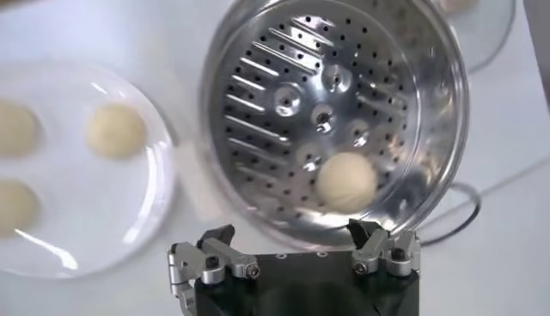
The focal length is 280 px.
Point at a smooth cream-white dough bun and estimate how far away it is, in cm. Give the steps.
Location: (346, 181)
Edge pixels: (341, 212), (351, 153)
Size in the image = sqrt((351 - 341)^2 + (212 - 153)^2) = 60 px
Real size ≈ 7.4 cm
Depth = focal length * real size / size in the image = 280 * 7.4 / 60 = 34.5 cm
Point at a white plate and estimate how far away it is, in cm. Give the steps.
Location: (104, 197)
Edge pixels: (87, 66), (87, 274)
Size in the image = 274 - 66 = 208 px
Real size ≈ 31.6 cm
Depth = focal length * real size / size in the image = 280 * 31.6 / 208 = 42.5 cm
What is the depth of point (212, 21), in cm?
45.6
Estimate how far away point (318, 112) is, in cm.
35.8
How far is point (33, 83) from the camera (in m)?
0.397
